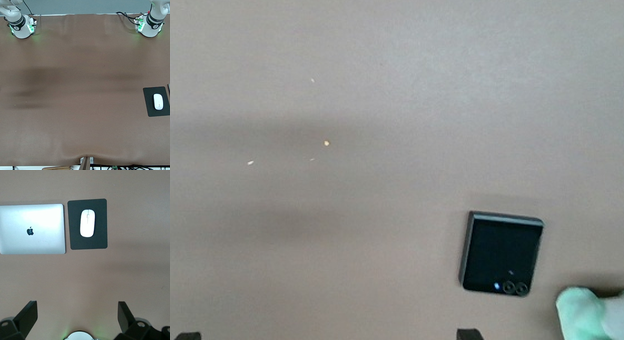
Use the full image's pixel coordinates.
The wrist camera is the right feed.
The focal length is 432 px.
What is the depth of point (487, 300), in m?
0.46
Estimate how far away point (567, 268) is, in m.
0.44
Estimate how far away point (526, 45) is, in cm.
40.1
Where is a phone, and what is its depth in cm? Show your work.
Position in the image: (503, 254)
Opposite edges: (495, 292), (506, 214)
Size in the image = sqrt((506 - 495)^2 + (292 - 214)^2) = 79 px
True size ≈ 8.3 cm
Distance = focal length * true size / size in the image = 432 * 8.3 / 79 = 45.4 cm
